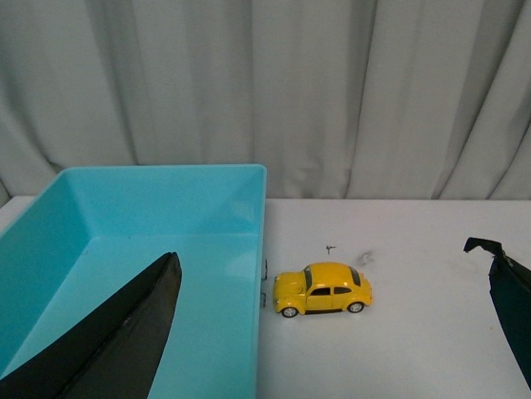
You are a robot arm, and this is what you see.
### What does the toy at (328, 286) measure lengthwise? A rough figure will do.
10 cm.

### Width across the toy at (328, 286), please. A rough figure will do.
5 cm.

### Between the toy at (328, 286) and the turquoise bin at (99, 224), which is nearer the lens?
The toy.

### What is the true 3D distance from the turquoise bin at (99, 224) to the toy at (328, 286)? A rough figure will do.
30 cm.

